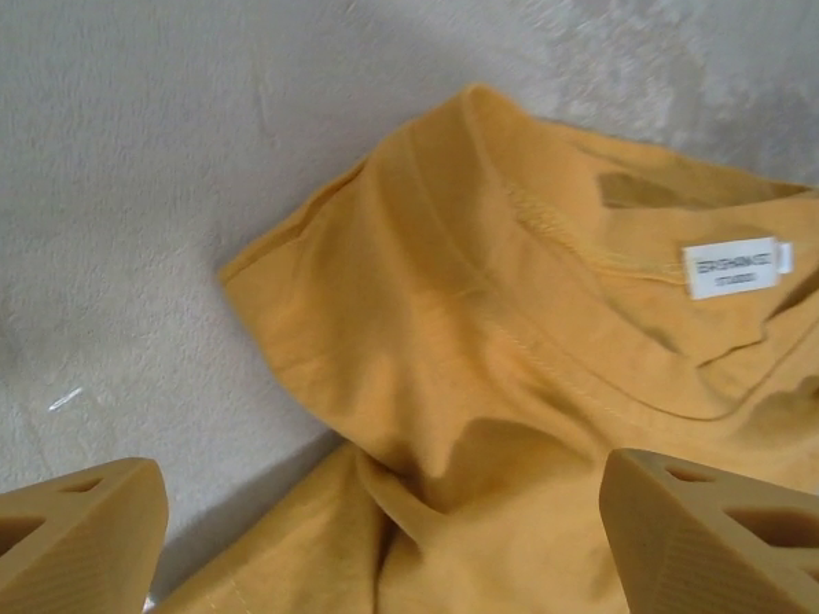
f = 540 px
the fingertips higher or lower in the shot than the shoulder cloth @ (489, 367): lower
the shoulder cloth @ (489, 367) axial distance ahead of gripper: 4 cm
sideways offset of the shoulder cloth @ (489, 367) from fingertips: 3 cm to the right
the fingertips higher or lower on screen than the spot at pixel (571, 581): higher
